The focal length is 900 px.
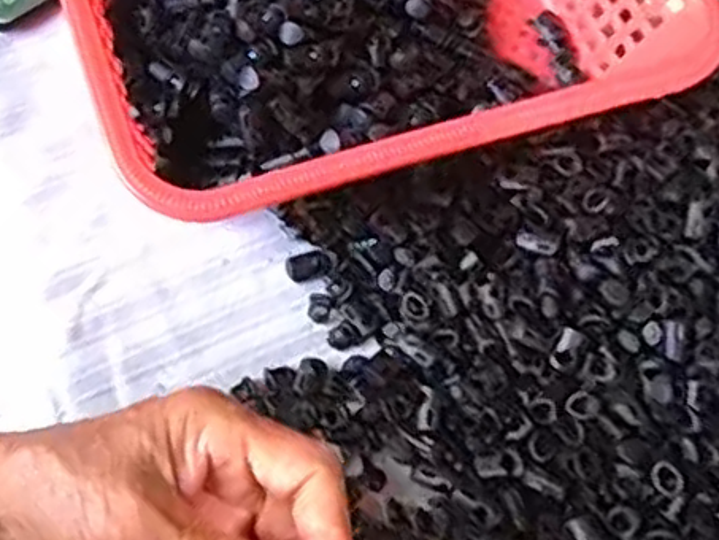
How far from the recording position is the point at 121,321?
438mm

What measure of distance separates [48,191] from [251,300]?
121 mm

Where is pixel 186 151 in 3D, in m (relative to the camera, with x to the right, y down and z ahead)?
(-0.085, -0.057, 0.432)

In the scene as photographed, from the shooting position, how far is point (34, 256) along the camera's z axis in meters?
0.439

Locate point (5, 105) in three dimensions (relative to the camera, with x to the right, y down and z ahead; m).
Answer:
(-0.192, -0.088, 0.458)

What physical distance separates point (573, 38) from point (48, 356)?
0.331 metres

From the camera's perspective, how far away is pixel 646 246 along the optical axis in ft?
1.502

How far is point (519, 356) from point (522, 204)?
0.253ft

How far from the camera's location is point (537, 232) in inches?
18.08

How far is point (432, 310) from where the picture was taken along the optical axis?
0.447 metres

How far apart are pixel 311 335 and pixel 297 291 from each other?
0.075 ft

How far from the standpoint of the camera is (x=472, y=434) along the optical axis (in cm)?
44.1

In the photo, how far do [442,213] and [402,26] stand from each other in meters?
0.104

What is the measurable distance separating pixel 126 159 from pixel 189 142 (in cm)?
6.0

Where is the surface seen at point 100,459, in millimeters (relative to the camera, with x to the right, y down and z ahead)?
(-82, 60, 281)

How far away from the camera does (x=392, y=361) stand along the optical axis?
44.1cm

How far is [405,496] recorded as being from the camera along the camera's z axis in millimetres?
437

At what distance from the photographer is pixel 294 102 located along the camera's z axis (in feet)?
1.389
